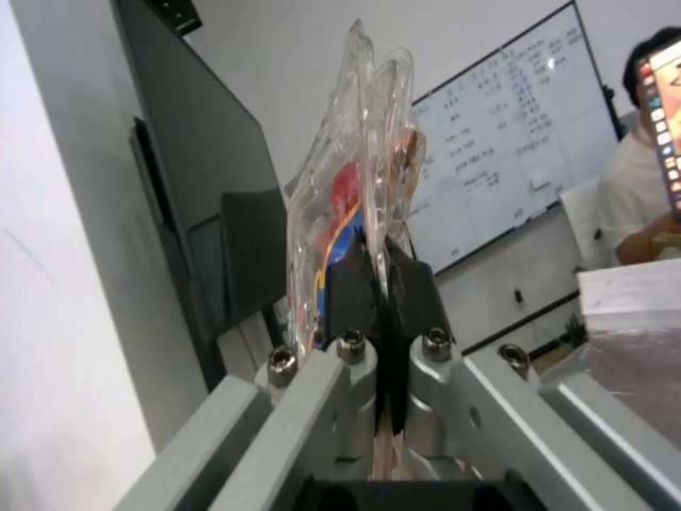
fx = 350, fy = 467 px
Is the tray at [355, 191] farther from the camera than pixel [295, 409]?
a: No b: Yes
b
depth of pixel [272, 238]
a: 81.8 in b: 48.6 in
b
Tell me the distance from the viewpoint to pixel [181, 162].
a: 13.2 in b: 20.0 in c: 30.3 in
c
